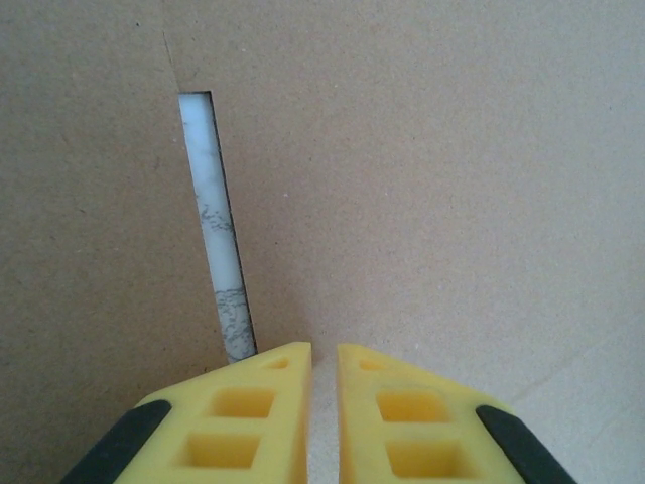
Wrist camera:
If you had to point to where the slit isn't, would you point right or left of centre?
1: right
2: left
1
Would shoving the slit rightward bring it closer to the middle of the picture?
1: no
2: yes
2
